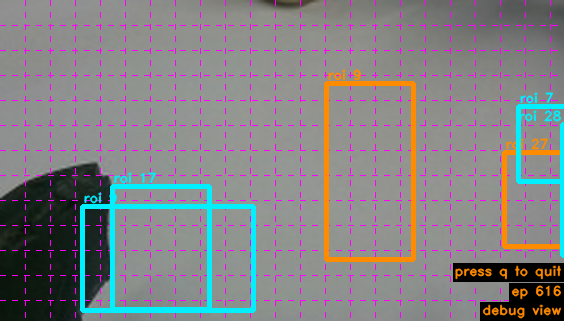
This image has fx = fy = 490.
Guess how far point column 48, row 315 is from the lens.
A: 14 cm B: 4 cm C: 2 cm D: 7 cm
D: 7 cm
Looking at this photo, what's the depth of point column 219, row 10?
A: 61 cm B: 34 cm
B: 34 cm
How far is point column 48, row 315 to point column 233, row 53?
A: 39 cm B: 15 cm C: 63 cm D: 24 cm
D: 24 cm
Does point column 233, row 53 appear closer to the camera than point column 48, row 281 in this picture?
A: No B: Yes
A: No
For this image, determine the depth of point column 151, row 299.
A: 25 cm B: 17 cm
B: 17 cm
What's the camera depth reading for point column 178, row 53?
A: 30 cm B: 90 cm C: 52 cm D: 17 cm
A: 30 cm
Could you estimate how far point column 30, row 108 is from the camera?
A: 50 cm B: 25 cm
B: 25 cm
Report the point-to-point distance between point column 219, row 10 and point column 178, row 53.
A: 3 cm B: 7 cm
B: 7 cm
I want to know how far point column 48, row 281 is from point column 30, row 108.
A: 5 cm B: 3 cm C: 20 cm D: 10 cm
C: 20 cm
